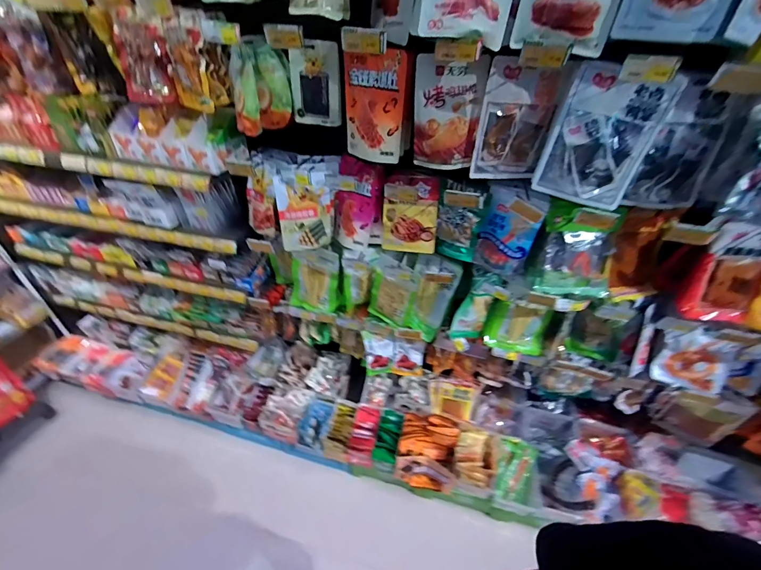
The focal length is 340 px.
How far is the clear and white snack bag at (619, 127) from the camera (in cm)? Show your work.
Edges: (620, 64), (558, 198)
Actual size ≈ 32.4 cm
Size in pixels = √((620 - 558)² + (198 - 64)²) = 148 px
Distance = focal length · actual size / size in pixels = 340 · 32.4 / 148 = 74.4 cm
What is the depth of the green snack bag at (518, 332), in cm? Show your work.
Edges: (486, 322), (544, 336)
Actual size ≈ 19.1 cm
Size in pixels = √((544 - 486)² + (336 - 322)²) = 60 px
Distance = focal length · actual size / size in pixels = 340 · 19.1 / 60 = 108.2 cm
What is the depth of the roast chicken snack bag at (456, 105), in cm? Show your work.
Edges: (452, 62), (447, 169)
Actual size ≈ 26.1 cm
Size in pixels = √((452 - 447)² + (169 - 62)²) = 107 px
Distance = focal length · actual size / size in pixels = 340 · 26.1 / 107 = 82.9 cm
